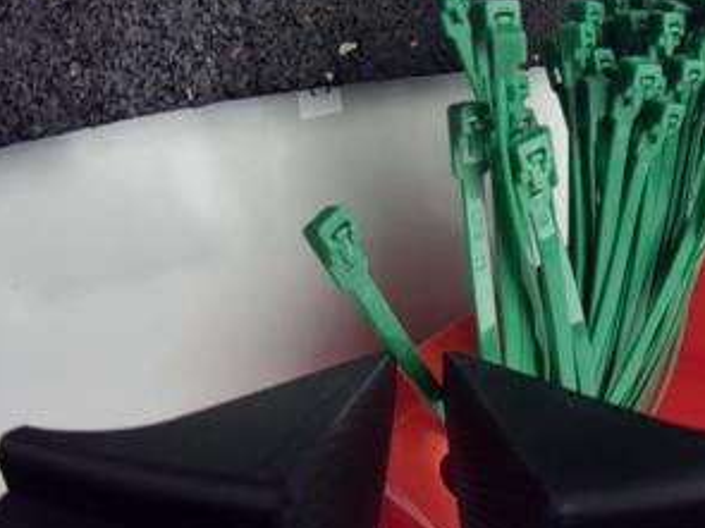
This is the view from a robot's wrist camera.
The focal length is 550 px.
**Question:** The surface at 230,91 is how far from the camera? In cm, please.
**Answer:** Approx. 13.1 centimeters

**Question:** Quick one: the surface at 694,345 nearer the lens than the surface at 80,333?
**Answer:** No

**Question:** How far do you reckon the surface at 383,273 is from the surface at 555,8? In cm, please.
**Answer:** Approx. 12.6 centimeters

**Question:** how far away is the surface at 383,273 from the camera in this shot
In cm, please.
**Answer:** Approx. 18.4 centimeters

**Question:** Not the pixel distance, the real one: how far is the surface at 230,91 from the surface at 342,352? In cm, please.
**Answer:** Approx. 9.4 centimeters

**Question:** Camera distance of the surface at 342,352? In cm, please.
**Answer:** Approx. 18.3 centimeters

